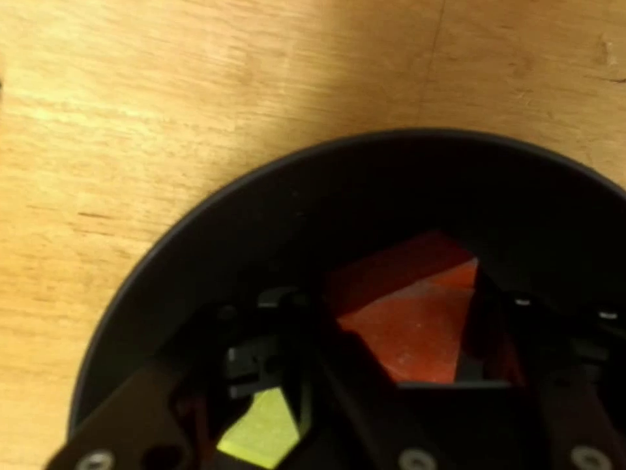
**Pick the nearer of the spot at (2, 173) and the spot at (94, 383).
Options: the spot at (94, 383) | the spot at (2, 173)**
the spot at (94, 383)

**Seen from the camera, which is farther off, the spot at (543, 388) or the spot at (358, 277)?
Options: the spot at (543, 388) | the spot at (358, 277)**
the spot at (358, 277)

**Camera distance of the spot at (180, 78)?
Options: 3.1 in | 13.7 in | 6.5 in**
6.5 in

